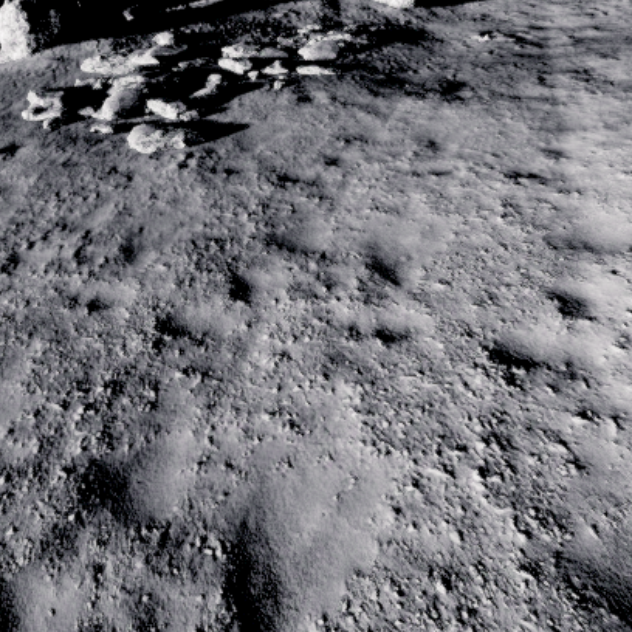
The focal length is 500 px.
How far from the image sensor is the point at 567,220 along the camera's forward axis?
6.46 m

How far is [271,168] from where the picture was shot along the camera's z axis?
983 cm

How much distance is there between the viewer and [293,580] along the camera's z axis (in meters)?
3.80

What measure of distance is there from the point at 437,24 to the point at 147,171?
14.1 meters

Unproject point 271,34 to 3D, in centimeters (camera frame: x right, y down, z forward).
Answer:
(-167, -1089, 1855)

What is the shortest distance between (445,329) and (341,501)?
2.22 meters

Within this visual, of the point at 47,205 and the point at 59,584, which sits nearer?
the point at 59,584

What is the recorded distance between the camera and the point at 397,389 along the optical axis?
4.95 m

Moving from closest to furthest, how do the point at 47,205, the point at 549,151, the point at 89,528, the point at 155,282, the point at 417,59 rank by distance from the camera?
the point at 89,528
the point at 155,282
the point at 549,151
the point at 47,205
the point at 417,59

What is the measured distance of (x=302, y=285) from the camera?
22.0ft

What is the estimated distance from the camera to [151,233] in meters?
8.48

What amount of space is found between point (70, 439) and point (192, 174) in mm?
6303

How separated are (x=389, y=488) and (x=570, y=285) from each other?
3198 mm

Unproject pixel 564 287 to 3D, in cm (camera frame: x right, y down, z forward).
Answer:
(287, -34, 548)

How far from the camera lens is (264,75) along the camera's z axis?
1477 centimetres

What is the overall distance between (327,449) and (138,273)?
14.6 ft

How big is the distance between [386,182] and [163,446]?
5.76m

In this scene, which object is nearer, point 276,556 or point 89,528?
point 276,556

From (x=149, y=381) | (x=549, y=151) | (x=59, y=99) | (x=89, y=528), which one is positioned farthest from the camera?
(x=59, y=99)

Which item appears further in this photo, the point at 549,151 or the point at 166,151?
the point at 166,151

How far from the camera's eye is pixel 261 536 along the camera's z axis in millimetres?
4122

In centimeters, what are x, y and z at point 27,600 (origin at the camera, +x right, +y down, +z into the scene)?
(-219, 215, 416)

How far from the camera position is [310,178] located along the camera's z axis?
9.22m
